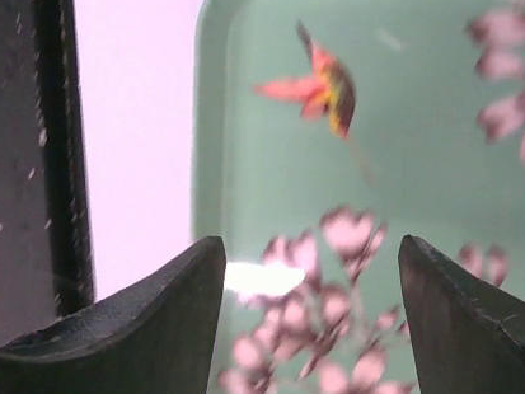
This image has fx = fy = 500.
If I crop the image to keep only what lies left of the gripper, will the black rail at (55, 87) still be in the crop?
Yes.
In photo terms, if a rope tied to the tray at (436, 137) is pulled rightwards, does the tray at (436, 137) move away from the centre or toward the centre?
Away from the centre.
